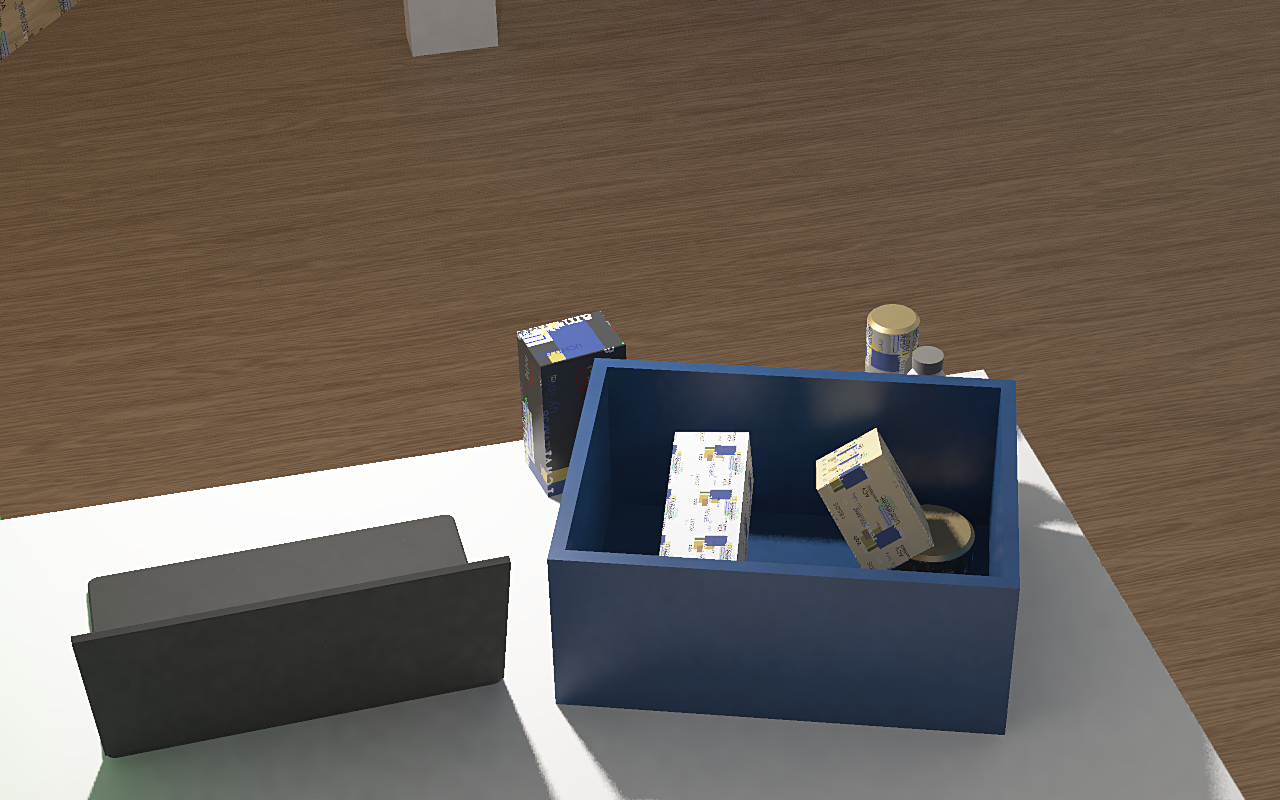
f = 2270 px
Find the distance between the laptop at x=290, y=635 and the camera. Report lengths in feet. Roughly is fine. Looks like 6 ft.
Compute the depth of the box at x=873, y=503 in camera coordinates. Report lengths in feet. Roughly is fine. 7 ft.
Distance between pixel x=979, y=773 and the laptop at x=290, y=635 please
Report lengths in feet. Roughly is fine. I get 2 ft.
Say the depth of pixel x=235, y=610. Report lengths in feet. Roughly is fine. The depth is 6 ft.
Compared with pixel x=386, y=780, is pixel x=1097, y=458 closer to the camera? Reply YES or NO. NO.
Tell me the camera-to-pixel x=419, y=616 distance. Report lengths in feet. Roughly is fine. Depth: 6 ft.
